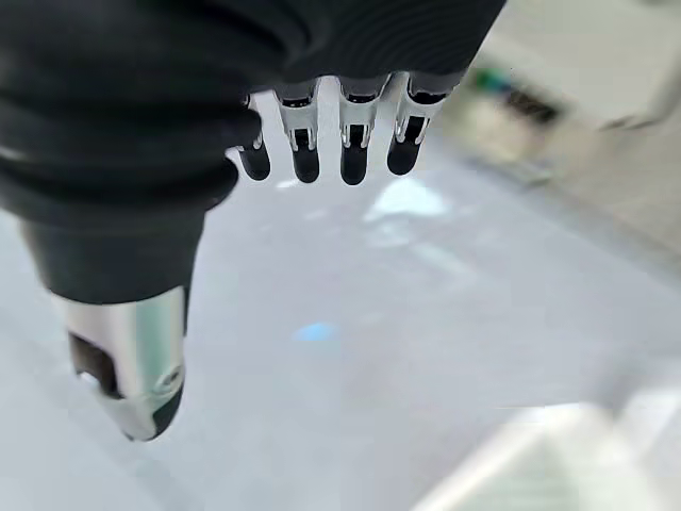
Give the 3D distance separating pixel <167, 231> and pixel <222, 175>. [millimetres] Tell me briefly. approx 16 mm
Give the 3D distance separating pixel <142, 421> and pixel <184, 103>. [millimetres] Tell me briefly. approx 74 mm
Give the 3D distance separating pixel <85, 293> and pixel <137, 281>. [millimetres] Tell me briefly. approx 10 mm
Tell me the distance from the viewpoint to pixel <142, 421>. [millimetres] Tell me briefly. Depth: 84 mm.
Estimate the camera's range to pixel <222, 175>. [millimetres] Tell me briefly. Roughly 68 mm from the viewpoint.
